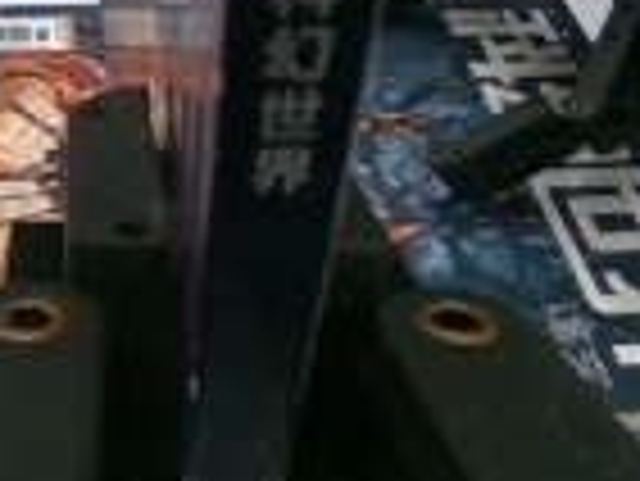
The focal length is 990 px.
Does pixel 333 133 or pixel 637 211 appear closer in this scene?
pixel 333 133

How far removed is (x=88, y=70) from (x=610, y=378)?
190mm

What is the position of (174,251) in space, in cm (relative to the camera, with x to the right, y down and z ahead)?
(-1.3, 0.1, 8.4)

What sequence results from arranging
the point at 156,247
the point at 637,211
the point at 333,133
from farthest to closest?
the point at 637,211 > the point at 156,247 > the point at 333,133

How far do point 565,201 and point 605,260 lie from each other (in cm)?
2.4

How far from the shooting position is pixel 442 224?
0.316m

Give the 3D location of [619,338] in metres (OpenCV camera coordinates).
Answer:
(0.081, 0.027, 0.299)

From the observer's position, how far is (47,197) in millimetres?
292

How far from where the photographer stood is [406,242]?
30.8cm

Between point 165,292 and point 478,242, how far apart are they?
0.236 meters

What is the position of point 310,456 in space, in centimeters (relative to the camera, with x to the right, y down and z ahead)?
(-0.1, 1.9, 9.0)

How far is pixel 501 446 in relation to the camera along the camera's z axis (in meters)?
0.068

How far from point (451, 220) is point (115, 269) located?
0.241 m

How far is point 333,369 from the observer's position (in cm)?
8.7

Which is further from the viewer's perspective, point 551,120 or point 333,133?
point 551,120

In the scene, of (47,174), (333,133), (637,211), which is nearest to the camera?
(333,133)

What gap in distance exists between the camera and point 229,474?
8.1 cm

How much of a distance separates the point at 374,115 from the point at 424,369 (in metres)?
0.275

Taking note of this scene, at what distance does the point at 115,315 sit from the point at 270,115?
0.033m

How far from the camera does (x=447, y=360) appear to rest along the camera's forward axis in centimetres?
7.7

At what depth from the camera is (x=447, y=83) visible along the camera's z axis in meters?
0.364

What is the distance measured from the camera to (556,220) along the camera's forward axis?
1.068 feet
